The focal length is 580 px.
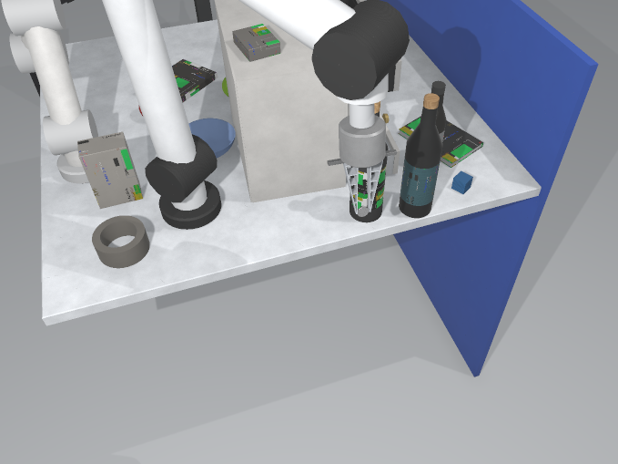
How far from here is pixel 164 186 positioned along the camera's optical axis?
4.058ft

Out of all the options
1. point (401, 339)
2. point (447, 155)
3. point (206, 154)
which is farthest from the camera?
point (401, 339)

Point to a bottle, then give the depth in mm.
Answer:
(421,162), 1193 mm

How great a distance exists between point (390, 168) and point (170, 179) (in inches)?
20.44

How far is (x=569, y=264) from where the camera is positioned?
2372 mm

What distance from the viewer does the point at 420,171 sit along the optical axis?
1211 millimetres

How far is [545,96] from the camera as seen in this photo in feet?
4.178

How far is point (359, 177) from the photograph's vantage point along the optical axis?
1215mm

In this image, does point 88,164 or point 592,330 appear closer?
point 88,164

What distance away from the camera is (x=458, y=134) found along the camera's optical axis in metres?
1.493

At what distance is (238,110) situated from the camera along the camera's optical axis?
3.844 feet

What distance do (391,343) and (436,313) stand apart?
227mm

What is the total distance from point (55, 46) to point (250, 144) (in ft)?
1.564

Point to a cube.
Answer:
(461,182)

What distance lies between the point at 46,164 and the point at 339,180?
738 millimetres

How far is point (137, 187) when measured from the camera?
1.350m

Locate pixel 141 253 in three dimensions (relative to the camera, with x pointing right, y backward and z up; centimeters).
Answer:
(-35.6, -124.5, -4.6)

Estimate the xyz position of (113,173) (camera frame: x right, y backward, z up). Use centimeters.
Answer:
(-43.5, -130.2, 13.0)

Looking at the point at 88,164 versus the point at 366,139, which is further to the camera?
the point at 88,164

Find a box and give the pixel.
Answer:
[256, 42]
